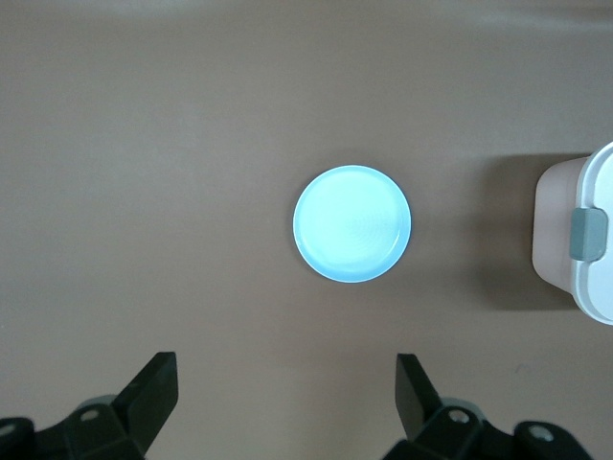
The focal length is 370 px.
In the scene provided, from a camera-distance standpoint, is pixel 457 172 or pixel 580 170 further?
pixel 457 172

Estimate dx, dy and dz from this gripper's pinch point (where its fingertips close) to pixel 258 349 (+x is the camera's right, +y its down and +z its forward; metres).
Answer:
(-0.077, 0.134, 0.467)

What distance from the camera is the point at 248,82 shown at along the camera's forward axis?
580mm

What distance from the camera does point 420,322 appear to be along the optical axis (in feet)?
2.058

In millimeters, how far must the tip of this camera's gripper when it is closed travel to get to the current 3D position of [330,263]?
447

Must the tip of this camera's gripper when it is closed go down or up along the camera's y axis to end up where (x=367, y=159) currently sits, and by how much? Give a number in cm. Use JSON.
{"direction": "up", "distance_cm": 18.2}

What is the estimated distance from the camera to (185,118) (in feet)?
1.921

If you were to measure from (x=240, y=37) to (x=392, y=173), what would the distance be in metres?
0.318

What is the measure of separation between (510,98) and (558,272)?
0.917 ft

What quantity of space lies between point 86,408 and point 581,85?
2.441 ft

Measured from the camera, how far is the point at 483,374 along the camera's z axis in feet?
2.096

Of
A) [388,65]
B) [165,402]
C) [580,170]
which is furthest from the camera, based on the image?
[388,65]

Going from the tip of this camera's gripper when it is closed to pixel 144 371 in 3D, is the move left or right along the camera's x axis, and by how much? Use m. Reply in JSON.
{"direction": "left", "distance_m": 0.049}

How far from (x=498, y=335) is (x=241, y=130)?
1.801 feet

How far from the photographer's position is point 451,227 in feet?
1.997

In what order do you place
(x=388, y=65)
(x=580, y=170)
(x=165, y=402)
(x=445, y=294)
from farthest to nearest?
(x=445, y=294)
(x=388, y=65)
(x=580, y=170)
(x=165, y=402)

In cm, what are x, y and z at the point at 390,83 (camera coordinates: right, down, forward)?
(12.7, -23.6, 58.1)

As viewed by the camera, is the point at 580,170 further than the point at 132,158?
No

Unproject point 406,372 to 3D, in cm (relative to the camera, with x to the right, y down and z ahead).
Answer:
(3.5, 5.0, 13.4)

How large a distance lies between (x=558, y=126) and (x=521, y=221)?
16.2cm

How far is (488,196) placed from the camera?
0.603 m

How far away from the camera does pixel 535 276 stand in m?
0.618

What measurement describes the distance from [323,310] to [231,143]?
1.025 ft

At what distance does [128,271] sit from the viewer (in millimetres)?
614

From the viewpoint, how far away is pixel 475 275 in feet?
2.028

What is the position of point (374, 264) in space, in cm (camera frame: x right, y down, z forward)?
(10.7, 4.9, 60.8)

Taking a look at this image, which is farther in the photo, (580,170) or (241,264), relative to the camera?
(241,264)
